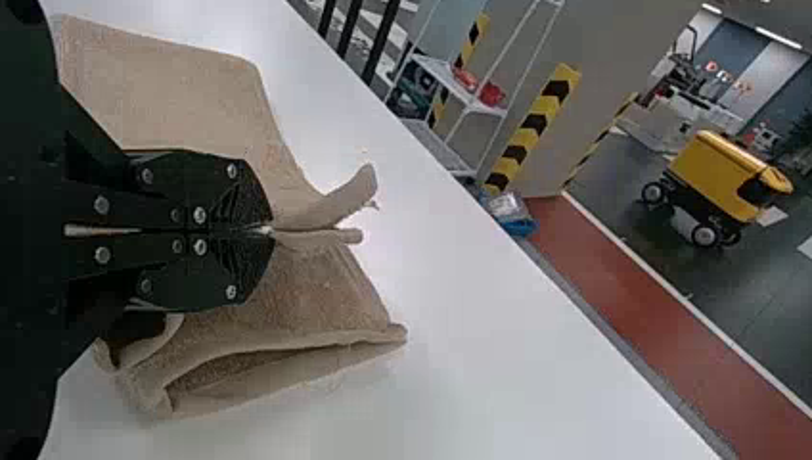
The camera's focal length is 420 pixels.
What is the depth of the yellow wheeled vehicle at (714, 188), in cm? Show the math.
Actual size ≈ 75.1 cm
Edge pixels: (678, 155), (751, 223)
Size in pixels = √((751 − 678)² + (223 − 155)²) = 100 px
Depth = focal length × actual size ÷ size in pixels = 420 × 75.1 ÷ 100 = 315.4 cm
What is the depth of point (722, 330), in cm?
244.0
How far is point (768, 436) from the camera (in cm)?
181.4
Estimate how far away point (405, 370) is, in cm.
28.2
